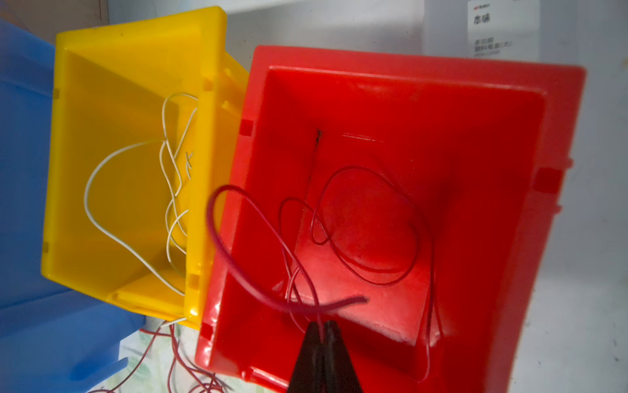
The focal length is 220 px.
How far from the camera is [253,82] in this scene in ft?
0.326

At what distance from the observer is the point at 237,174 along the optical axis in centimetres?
10.1

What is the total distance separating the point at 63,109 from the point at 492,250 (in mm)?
239

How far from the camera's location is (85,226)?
148 mm

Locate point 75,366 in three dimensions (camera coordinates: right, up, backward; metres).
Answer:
(-0.178, -0.111, -0.162)

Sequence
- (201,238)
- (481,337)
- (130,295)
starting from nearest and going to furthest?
(481,337) < (201,238) < (130,295)

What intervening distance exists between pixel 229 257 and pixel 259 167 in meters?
0.042

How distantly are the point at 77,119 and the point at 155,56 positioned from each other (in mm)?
65

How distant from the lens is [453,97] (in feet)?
0.284

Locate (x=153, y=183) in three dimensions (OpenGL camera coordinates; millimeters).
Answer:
(-140, 16, -189)

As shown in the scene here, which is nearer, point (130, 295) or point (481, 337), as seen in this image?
point (481, 337)

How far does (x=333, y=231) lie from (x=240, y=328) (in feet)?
0.273

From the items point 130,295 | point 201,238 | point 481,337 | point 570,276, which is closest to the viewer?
point 481,337

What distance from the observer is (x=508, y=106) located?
0.083m

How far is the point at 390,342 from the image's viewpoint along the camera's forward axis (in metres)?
0.153

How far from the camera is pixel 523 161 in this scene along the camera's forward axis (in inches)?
3.06

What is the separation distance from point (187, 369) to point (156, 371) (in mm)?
43

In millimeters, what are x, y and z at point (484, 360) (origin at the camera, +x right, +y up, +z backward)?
(58, -51, -77)

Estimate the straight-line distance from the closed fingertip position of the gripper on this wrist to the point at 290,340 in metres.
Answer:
0.076

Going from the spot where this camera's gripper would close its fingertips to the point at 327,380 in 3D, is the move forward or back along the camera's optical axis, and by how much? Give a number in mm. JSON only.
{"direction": "back", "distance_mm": 28}

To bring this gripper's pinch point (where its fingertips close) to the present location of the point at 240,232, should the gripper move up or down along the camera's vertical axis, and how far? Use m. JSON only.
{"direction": "up", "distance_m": 0.038}

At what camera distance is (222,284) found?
0.102 meters

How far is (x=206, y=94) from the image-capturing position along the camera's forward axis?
107mm

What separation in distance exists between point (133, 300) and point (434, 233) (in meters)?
0.220

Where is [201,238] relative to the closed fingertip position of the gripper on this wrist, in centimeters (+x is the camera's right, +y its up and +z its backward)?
(-5.7, 3.5, -1.3)

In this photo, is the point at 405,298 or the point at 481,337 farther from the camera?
the point at 405,298

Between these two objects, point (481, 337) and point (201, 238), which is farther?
point (201, 238)
